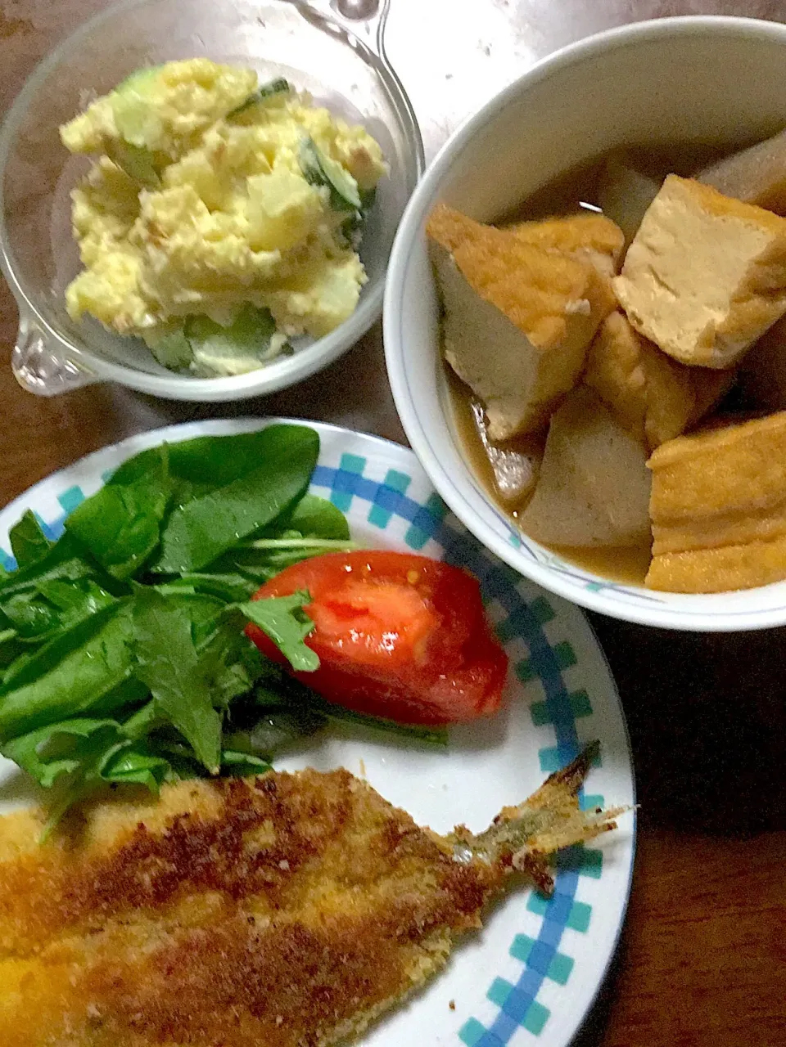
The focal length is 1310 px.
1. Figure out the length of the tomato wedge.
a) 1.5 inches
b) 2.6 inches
b) 2.6 inches
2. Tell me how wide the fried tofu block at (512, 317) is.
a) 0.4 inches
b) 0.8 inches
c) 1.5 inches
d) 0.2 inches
c) 1.5 inches
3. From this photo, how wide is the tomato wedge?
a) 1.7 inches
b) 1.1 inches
a) 1.7 inches
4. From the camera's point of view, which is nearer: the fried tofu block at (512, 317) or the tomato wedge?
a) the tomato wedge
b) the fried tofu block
b) the fried tofu block
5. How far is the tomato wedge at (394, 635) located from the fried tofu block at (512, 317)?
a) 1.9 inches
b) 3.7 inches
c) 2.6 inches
b) 3.7 inches
